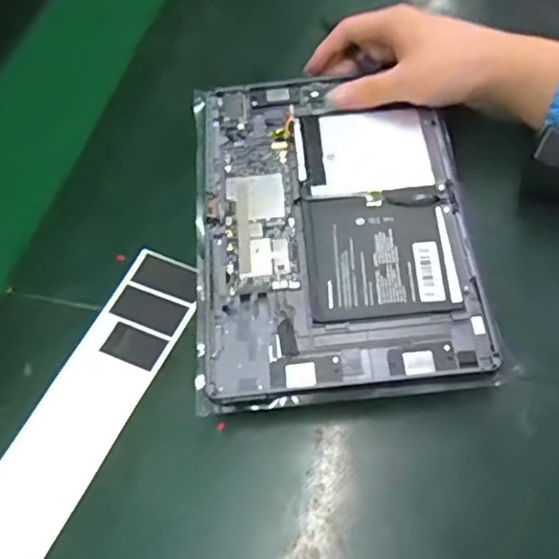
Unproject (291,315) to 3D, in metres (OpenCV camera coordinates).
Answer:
(0.007, 0.023, 0.351)

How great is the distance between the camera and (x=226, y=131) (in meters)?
0.445

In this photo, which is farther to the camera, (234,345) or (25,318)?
(25,318)

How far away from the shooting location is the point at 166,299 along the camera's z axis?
397 mm

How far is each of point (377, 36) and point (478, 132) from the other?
0.371ft

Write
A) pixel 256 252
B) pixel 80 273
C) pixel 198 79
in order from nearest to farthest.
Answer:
pixel 256 252 → pixel 80 273 → pixel 198 79

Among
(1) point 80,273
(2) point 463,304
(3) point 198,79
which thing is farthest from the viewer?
(3) point 198,79

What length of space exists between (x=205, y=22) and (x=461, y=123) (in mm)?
240

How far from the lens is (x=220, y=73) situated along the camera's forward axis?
1.743 feet

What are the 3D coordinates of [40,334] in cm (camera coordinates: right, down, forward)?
(-15.8, 3.8, 39.5)

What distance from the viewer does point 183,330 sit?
1.256 ft

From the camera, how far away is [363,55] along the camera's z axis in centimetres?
46.1

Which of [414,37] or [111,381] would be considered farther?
[414,37]

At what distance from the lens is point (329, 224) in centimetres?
38.6

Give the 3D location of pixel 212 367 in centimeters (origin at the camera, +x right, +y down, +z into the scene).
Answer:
(-3.9, 5.1, 33.4)

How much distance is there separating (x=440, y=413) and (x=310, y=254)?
129 millimetres

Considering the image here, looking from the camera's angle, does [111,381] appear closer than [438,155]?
Yes

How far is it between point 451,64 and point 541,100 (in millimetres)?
66

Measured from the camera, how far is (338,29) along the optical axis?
448 mm

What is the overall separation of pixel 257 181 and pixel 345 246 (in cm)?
8.3

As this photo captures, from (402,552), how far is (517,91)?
31.3 cm

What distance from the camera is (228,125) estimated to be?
44.8 centimetres

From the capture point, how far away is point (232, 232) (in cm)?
39.1
